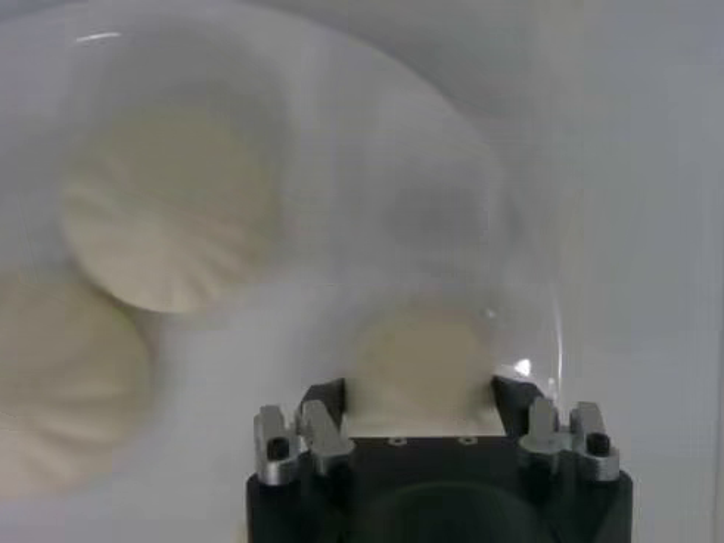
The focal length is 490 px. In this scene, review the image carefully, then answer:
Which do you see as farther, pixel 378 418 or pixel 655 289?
pixel 655 289

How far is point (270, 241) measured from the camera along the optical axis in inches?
8.47

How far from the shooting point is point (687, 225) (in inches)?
10.99

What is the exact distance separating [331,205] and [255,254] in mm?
39

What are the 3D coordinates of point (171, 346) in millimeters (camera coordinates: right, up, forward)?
(-79, -31, 208)

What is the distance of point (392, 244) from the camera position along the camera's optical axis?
228 millimetres

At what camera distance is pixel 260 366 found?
21.8 centimetres

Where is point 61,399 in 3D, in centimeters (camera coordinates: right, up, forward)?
(-11.0, -4.7, 18.4)

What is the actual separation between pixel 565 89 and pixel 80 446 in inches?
10.87

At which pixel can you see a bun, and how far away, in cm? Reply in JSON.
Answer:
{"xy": [422, 357], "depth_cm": 22.7}

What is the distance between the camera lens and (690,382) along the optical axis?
288 millimetres

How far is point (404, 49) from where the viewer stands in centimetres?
23.1

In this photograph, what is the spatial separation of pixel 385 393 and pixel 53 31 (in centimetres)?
18.9

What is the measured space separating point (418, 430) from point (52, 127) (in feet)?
0.63

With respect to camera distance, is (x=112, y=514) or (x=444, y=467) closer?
(x=444, y=467)

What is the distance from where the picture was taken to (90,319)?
0.638 ft

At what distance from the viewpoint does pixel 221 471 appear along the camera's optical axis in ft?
0.71
